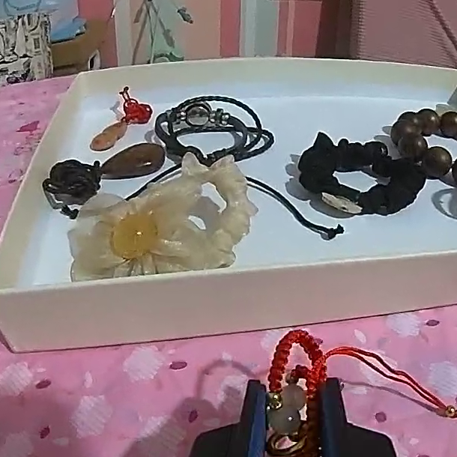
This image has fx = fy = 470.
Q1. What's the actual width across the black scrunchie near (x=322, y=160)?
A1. around 0.063 m

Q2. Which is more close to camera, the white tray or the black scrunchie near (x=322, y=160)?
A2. the white tray

